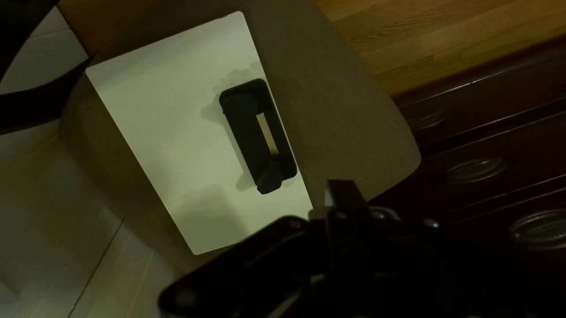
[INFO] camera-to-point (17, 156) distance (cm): 49.7
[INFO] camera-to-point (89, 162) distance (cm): 44.5
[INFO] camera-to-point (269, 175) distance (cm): 40.2
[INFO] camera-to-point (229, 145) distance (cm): 42.0
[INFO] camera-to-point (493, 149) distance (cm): 54.7
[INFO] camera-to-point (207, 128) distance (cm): 40.9
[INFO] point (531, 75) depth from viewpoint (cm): 68.4
